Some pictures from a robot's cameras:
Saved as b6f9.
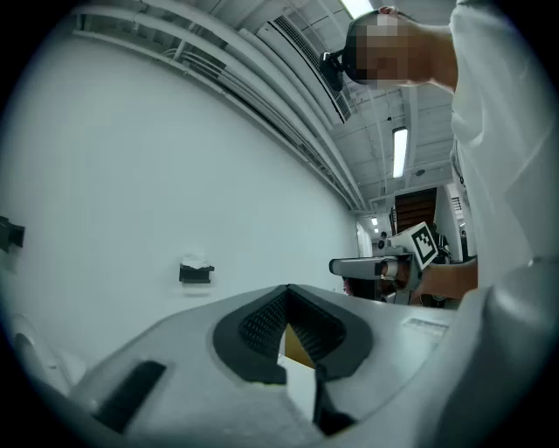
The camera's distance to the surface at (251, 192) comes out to 1.09 m.
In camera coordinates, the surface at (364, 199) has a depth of 3.61 m.
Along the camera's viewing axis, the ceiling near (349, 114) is 1.19 m out.
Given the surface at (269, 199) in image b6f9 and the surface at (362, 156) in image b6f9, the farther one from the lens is the surface at (362, 156) in image b6f9.
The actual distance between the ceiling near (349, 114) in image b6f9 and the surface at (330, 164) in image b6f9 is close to 0.77 m.
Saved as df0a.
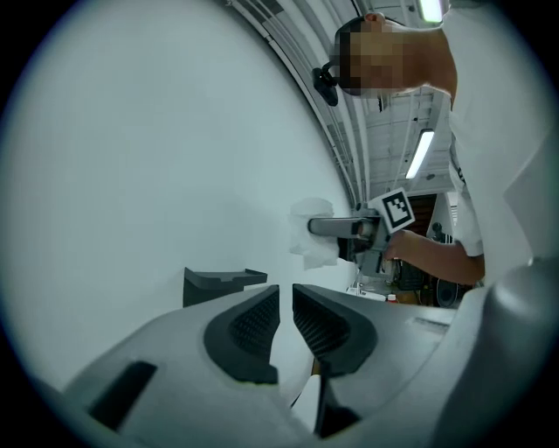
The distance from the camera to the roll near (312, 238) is 0.20 m.
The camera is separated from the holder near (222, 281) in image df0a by 0.21 m.
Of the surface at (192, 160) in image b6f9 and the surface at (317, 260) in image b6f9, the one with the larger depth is the surface at (317, 260) in image b6f9.
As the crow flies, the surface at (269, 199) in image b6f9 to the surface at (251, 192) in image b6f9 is 0.21 m.
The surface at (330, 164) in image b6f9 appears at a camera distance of 1.86 m.
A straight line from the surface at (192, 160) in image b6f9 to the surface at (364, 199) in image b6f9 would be 4.27 m long.
